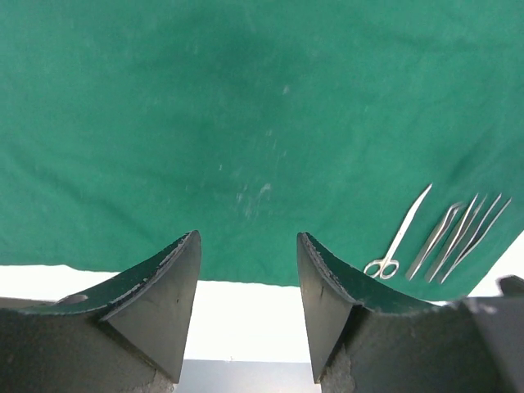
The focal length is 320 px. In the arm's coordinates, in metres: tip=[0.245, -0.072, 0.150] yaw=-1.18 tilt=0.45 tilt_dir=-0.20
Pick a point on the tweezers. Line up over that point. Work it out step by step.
Tweezers: pixel (440, 228)
Going straight down, the gripper lands at: (214, 142)
Gap right in the image ≈ 0.258 m
Gap up in the image ≈ -0.128 m
Image right, in the arm's axes = (cos(yaw), sin(yaw)) = (cos(-1.18), sin(-1.18)) = (0.381, -0.925)
Image up, in the arm's axes = (-sin(yaw), cos(yaw)) = (0.925, 0.381)
Move = gap right × image right + gap up × image up = 0.258 × (0.381, -0.925) + (-0.128) × (0.925, 0.381) = (-0.020, -0.287) m
Target = tip + move = (0.245, -0.072) + (-0.020, -0.287) = (0.225, -0.359) m
Length of the move = √((-0.020)² + (-0.287)²) = 0.288 m
Lined up to begin with (within 0.02 m)? 0.288 ≥ 0.02, so no
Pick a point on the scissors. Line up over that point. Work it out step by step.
Scissors: pixel (382, 264)
Going straight down, the gripper lands at: (214, 142)
Gap right in the image ≈ 0.192 m
Gap up in the image ≈ -0.172 m
Image right, in the arm's axes = (cos(yaw), sin(yaw)) = (cos(-1.18), sin(-1.18)) = (0.381, -0.925)
Image up, in the arm's axes = (-sin(yaw), cos(yaw)) = (0.925, 0.381)
Move = gap right × image right + gap up × image up = 0.192 × (0.381, -0.925) + (-0.172) × (0.925, 0.381) = (-0.086, -0.243) m
Target = tip + move = (0.245, -0.072) + (-0.086, -0.243) = (0.159, -0.315) m
Length of the move = √((-0.086)² + (-0.243)²) = 0.258 m
Lined up to begin with (within 0.02 m)? 0.258 ≥ 0.02, so no
